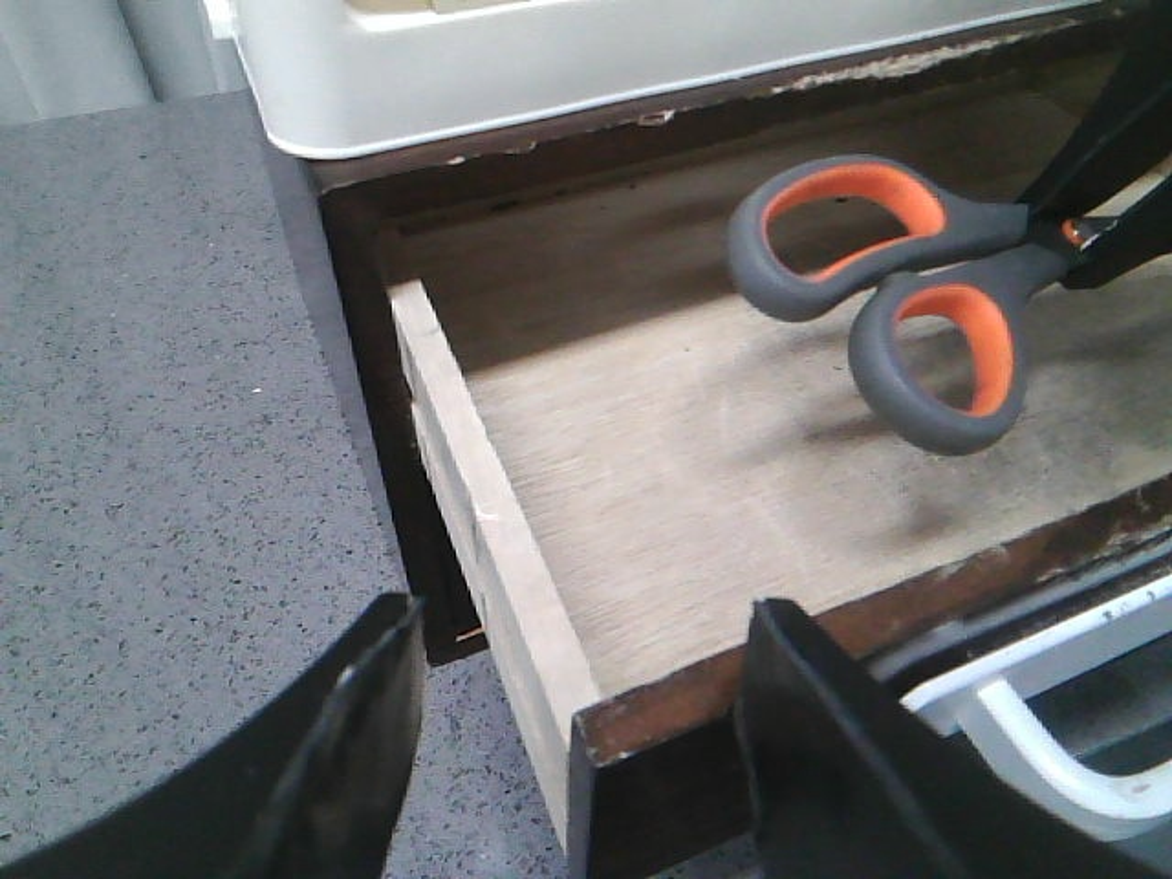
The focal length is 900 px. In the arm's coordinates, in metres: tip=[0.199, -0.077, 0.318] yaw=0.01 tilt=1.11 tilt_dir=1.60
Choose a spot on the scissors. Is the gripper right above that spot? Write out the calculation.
Scissors: pixel (998, 255)
Where the gripper would land: (585, 737)
Offset right in the picture ~ 0.103 m
Offset up in the picture ~ 0.127 m
Picture right, in the arm's axes = (cos(yaw), sin(yaw)) = (cos(0.01), sin(0.01)) = (1.000, 0.010)
Picture up, in the arm's axes = (-sin(yaw), cos(yaw)) = (-0.010, 1.000)
Move = offset right * picture right + offset up * picture up = 0.103 * (1.000, 0.010) + 0.127 * (-0.010, 1.000) = (0.102, 0.128) m
Goal = tip + move = (0.199, -0.077) + (0.102, 0.128) = (0.301, 0.051) m
Length of the move = sqrt(0.102**2 + 0.128**2) = 0.164 m
Lined up (within 0.02 m)? 0.164 >= 0.02, so no
